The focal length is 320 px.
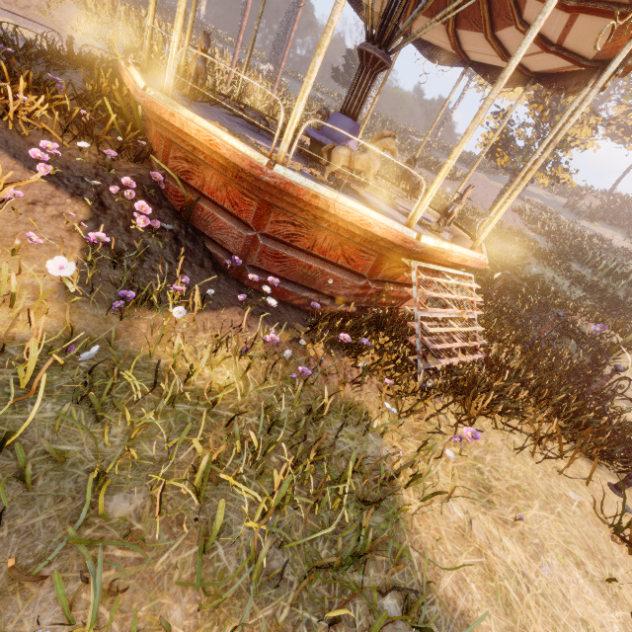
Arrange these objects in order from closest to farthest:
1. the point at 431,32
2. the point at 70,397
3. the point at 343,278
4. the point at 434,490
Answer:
the point at 70,397 → the point at 434,490 → the point at 343,278 → the point at 431,32

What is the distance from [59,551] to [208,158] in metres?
4.17

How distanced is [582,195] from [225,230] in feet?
158

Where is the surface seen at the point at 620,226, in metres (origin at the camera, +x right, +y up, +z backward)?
(30.08, 8.82, -31.20)

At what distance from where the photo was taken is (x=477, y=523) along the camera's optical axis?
9.37 feet

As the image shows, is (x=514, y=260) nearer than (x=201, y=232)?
No

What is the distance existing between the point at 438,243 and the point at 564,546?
356 centimetres

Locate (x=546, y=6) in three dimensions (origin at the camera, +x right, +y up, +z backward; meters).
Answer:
(2.27, 3.05, -3.11)

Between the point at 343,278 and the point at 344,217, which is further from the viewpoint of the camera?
the point at 343,278

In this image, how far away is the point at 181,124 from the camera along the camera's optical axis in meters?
3.86

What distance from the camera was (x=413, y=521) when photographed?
2.54 metres

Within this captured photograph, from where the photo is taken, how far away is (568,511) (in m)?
3.42

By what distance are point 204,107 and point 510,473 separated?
7341mm

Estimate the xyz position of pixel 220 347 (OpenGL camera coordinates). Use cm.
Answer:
(-105, -34, -347)

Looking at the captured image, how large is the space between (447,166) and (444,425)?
3.18 m

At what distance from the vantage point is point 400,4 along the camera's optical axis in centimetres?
564

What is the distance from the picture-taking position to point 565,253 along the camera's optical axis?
1783 cm

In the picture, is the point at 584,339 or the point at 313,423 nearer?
the point at 313,423

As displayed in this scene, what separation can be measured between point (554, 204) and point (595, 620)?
136 feet

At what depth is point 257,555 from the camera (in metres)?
1.88

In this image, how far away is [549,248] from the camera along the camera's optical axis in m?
17.1

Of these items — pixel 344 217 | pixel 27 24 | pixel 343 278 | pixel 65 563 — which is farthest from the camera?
pixel 27 24

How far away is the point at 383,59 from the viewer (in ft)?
19.2
